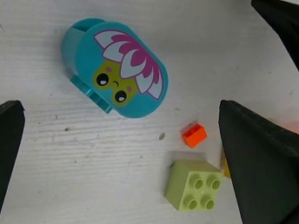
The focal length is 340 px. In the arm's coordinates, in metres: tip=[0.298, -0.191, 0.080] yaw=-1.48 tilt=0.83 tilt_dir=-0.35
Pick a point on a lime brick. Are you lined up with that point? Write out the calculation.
Lime brick: at (195, 184)
Where the gripper would land if lowered vertically: (92, 91)
Gap right in the image ≈ 0.077 m
Gap up in the image ≈ -0.078 m
Image right, in the arm's axes = (cos(yaw), sin(yaw)) = (cos(-1.48), sin(-1.48)) = (0.091, -0.996)
Image up, in the arm's axes = (-sin(yaw), cos(yaw)) = (0.996, 0.091)
Move = gap right × image right + gap up × image up = 0.077 × (0.091, -0.996) + (-0.078) × (0.996, 0.091) = (-0.071, -0.084) m
Goal = tip + move = (0.298, -0.191) + (-0.071, -0.084) = (0.227, -0.275) m
Distance to move = √((-0.071)² + (-0.084)²) = 0.110 m
Lined up (within 0.02 m)? 0.110 ≥ 0.02, so no
